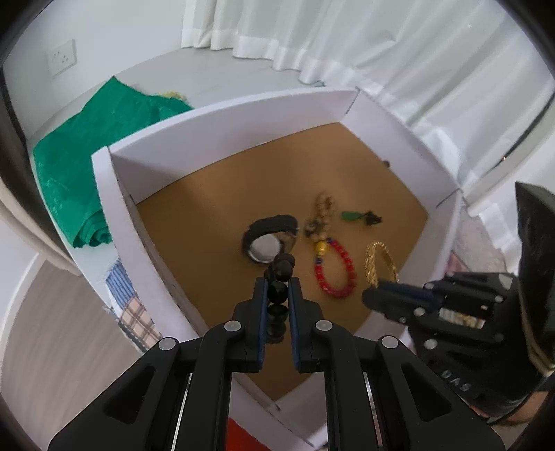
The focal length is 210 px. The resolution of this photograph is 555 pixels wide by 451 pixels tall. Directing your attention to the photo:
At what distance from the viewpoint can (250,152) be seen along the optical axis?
31.5cm

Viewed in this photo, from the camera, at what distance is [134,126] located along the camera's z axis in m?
0.25

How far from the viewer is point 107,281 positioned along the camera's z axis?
183mm

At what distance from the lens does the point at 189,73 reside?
0.44 m

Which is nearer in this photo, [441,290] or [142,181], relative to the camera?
[441,290]

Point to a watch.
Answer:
(267, 239)

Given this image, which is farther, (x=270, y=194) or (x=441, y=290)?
(x=270, y=194)

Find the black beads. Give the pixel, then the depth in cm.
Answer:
(279,271), 12.4 cm

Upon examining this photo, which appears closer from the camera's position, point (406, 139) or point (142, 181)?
point (142, 181)

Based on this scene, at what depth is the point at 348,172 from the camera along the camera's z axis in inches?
13.95

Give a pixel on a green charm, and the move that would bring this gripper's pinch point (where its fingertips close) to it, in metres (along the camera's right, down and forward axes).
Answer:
(350,216), offset (0.111, -0.055, 0.173)

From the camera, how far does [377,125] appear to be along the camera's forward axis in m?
0.37

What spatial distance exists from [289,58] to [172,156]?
0.55 metres

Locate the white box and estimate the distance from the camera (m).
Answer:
(222,132), 0.247 m

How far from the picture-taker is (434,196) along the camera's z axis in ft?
1.14

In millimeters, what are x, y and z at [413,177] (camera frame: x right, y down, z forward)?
(287, -108, 370)

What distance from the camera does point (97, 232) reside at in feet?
0.62

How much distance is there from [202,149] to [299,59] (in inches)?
20.71

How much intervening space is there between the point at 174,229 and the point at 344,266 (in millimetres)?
218

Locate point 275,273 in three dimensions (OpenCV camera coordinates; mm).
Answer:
(0, 26, 124)

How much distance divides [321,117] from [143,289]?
0.40 metres

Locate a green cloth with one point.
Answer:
[80, 167]
